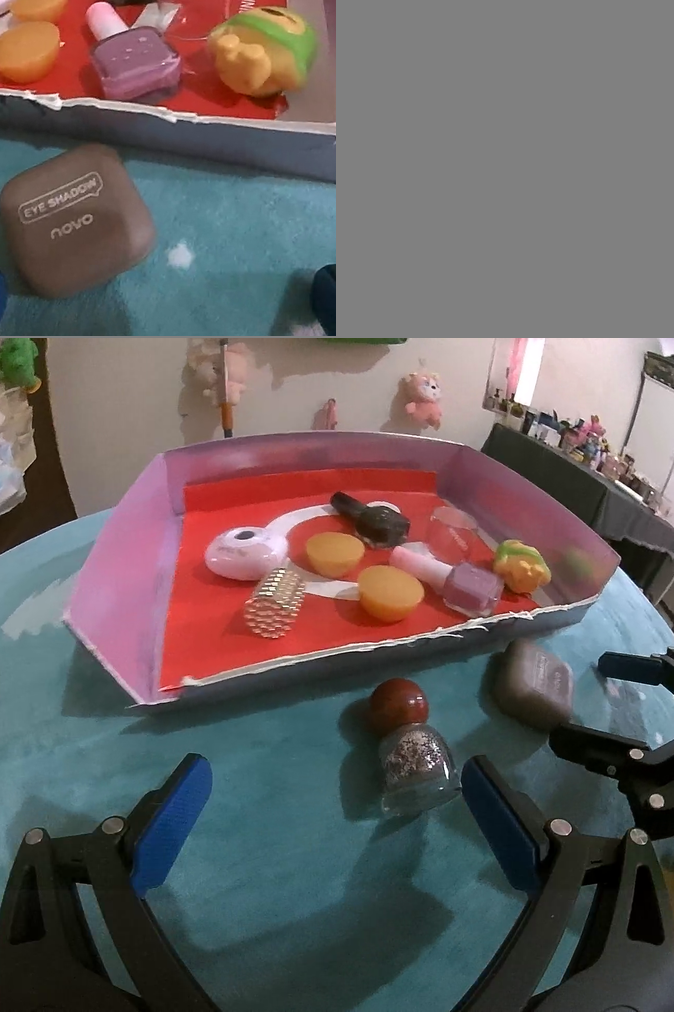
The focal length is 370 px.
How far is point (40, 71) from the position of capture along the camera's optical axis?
16.8 cm

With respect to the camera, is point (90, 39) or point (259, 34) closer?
point (259, 34)

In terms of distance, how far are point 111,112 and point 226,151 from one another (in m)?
0.042

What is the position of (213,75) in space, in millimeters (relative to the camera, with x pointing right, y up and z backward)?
(21, 42, -166)

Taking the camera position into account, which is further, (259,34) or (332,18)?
(332,18)

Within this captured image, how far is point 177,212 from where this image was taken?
0.434 ft

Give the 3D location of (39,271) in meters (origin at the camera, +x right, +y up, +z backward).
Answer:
(-0.039, -0.032, -0.106)

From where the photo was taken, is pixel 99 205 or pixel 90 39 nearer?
pixel 99 205

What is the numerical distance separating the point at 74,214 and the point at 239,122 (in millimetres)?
58

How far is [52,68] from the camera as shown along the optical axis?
180mm

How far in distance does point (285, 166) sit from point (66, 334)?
9.5 centimetres

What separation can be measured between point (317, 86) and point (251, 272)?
96mm

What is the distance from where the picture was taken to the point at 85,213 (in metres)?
0.115

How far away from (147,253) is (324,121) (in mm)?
96

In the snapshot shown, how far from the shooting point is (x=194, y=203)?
134mm

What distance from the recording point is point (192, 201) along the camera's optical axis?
0.135 m

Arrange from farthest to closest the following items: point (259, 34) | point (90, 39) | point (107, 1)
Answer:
point (107, 1)
point (90, 39)
point (259, 34)

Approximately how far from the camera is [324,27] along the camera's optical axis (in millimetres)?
189

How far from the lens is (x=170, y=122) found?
11.0 cm

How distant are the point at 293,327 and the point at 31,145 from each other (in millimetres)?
126

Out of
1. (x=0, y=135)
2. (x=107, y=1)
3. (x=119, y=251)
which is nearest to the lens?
(x=119, y=251)

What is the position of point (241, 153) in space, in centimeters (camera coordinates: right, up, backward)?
(2.5, 0.5, -12.6)

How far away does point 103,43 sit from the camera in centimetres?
16.0
